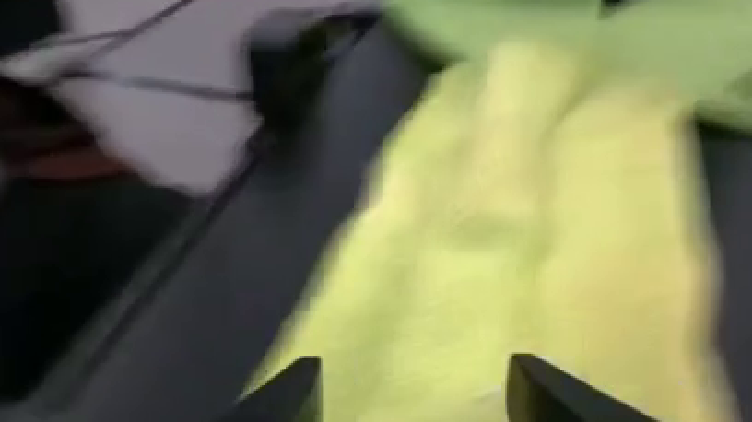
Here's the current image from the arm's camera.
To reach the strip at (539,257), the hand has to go right.
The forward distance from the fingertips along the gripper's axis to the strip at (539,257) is 10.9 centimeters.
